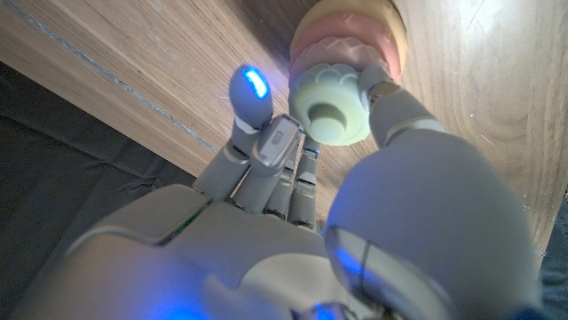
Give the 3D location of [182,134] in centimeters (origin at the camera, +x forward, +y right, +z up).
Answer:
(40.5, -21.6, 6.1)

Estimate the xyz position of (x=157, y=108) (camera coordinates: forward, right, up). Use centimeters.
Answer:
(34.8, -23.0, 9.5)

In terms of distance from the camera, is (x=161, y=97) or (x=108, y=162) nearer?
(x=161, y=97)

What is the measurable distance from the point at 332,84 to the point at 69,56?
425 millimetres

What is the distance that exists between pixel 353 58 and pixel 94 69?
40.5 centimetres

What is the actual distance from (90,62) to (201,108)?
0.580 ft

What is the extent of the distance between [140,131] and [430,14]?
54.9cm

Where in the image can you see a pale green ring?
(330, 108)

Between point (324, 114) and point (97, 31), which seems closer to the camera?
point (324, 114)

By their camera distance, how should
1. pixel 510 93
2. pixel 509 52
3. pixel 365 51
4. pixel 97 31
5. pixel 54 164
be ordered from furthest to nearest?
pixel 54 164 → pixel 97 31 → pixel 510 93 → pixel 509 52 → pixel 365 51

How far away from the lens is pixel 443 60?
0.495 ft

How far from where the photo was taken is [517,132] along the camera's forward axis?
0.18 m

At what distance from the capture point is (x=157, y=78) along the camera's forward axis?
279 millimetres

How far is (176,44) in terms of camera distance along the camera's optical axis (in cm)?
21.9

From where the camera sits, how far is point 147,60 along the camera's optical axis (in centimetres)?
25.7

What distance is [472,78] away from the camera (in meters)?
0.15

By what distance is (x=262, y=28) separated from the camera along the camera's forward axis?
17.4 centimetres

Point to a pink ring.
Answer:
[349, 33]

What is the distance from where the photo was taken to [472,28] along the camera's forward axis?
0.427 feet
